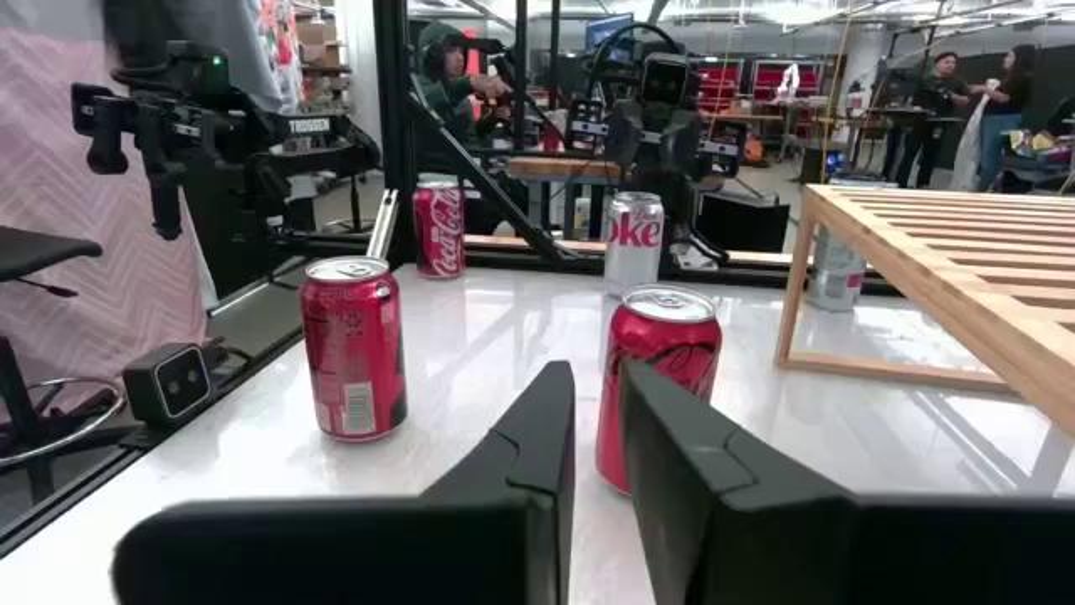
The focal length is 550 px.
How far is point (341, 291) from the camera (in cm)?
34.9
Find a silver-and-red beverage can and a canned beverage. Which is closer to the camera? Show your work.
Silver-and-red beverage can: pixel (348, 293), depth ≈ 35.0 cm
Canned beverage: pixel (632, 219), depth ≈ 63.1 cm
Comparison: 35.0 < 63.1
Closer to the camera: silver-and-red beverage can
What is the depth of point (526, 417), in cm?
8.0
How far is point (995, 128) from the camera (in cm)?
312.7
